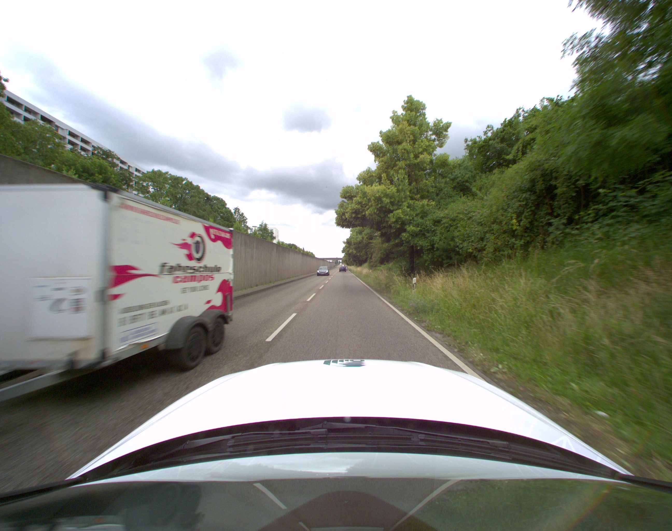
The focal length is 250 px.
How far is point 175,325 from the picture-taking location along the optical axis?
12.4ft

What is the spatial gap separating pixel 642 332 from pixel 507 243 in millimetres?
5822

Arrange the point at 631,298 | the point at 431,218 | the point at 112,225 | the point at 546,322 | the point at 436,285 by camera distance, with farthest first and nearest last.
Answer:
the point at 431,218 > the point at 436,285 > the point at 546,322 > the point at 631,298 > the point at 112,225

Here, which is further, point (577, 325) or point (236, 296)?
point (236, 296)

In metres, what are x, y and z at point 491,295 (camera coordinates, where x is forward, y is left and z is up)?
(6.16, -3.69, -0.75)

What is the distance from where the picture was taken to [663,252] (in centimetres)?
418

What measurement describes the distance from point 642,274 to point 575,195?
4556 millimetres

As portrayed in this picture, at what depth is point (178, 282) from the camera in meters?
3.87

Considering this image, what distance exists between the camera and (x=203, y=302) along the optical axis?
4502 mm

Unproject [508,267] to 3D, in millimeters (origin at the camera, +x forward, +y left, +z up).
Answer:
(7308, -4888, -100)

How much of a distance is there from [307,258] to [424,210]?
103 ft

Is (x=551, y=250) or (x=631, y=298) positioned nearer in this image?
(x=631, y=298)

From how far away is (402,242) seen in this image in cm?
1364

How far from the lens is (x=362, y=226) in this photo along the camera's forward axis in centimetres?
1613

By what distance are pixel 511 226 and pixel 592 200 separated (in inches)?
73.7

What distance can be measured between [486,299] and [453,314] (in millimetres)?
877

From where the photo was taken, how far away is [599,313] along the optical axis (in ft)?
12.6

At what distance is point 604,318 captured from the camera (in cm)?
364

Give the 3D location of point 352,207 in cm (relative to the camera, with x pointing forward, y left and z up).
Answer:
(1415, -68, 315)

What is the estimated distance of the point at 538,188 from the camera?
24.3 feet

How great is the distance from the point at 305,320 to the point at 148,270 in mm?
4219

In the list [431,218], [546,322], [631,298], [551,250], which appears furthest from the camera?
[431,218]

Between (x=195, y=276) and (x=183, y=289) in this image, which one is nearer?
(x=183, y=289)
